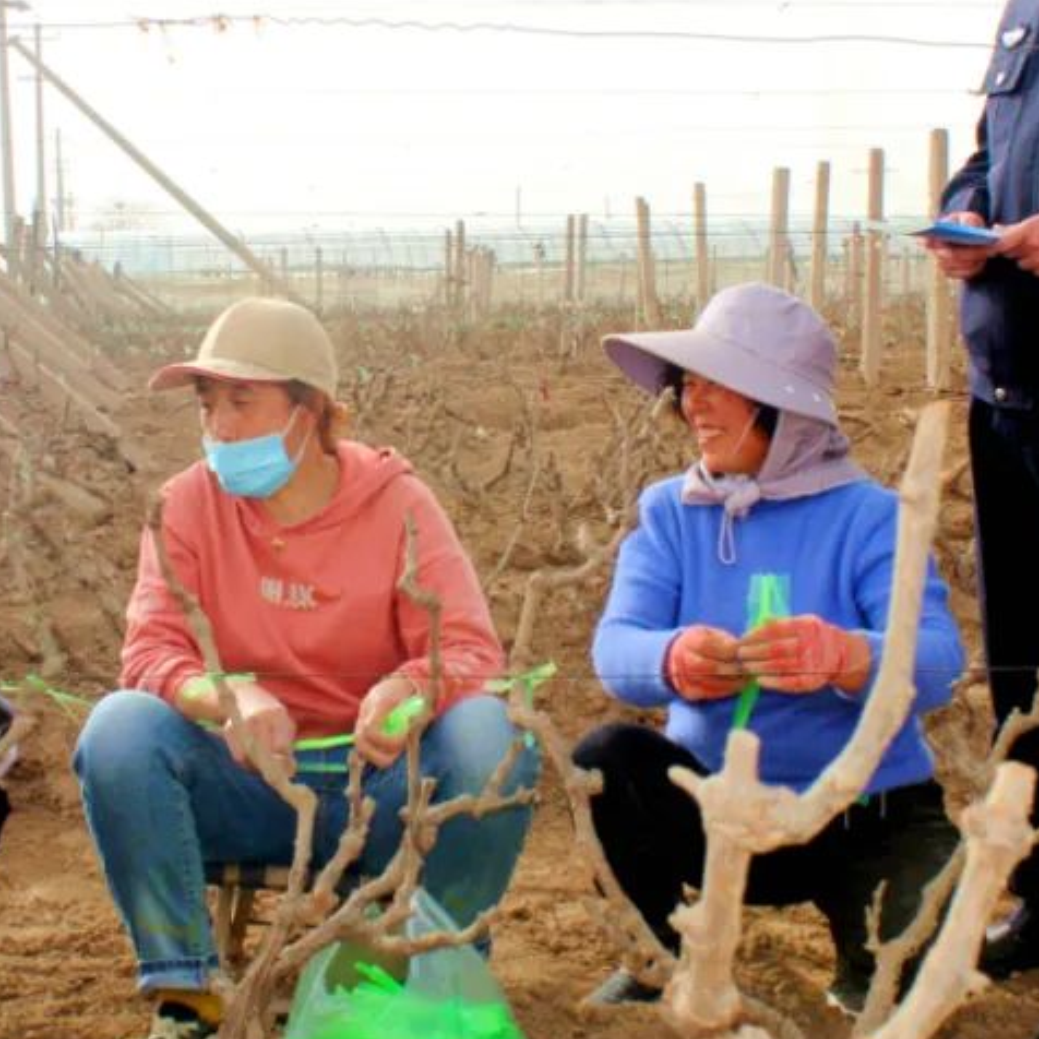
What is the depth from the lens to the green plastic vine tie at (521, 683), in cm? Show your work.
Opposite edges: (486, 690), (557, 668)
True size across the view ~ 8.9 cm
Apparent size = sqrt((557 - 486)**2 + (690 - 668)**2) = 74 px
Focal length ~ 2230 px
Depth = focal length * true size / apparent size = 2230 * 8.9 / 74 = 268.2 cm
